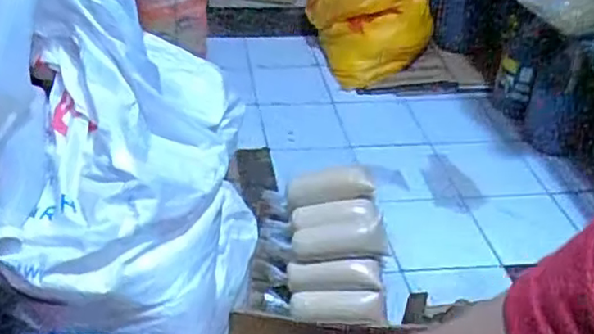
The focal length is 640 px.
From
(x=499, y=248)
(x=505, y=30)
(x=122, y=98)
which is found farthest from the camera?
(x=505, y=30)

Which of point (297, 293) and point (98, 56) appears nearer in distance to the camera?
point (98, 56)

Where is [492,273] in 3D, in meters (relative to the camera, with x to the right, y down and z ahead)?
(0.366, 0.199, 1.254)

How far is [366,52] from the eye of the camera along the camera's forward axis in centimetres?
177.0

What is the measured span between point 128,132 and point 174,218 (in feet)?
0.357

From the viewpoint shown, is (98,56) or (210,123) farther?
(210,123)

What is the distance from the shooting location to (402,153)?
5.133ft

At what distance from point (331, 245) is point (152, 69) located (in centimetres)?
37.1

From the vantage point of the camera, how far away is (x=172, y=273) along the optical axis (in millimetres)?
719

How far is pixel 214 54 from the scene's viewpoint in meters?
1.685

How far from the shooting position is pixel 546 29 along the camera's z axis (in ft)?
5.113

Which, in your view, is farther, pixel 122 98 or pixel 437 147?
pixel 437 147

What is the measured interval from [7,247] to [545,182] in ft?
3.961

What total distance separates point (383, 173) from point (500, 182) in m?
0.266

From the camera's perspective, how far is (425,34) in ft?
5.866

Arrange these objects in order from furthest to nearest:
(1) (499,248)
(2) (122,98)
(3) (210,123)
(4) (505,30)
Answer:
(4) (505,30), (1) (499,248), (3) (210,123), (2) (122,98)

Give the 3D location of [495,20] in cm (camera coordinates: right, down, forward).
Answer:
(55.5, -41.2, 181.9)

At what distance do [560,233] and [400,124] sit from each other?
44.6 centimetres

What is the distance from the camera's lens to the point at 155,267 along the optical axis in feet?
2.291

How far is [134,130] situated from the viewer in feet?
2.345

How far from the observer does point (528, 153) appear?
1540 millimetres

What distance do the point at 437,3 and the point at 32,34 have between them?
1.252 metres

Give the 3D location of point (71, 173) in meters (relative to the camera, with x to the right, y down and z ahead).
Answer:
(-0.259, 0.007, 0.722)
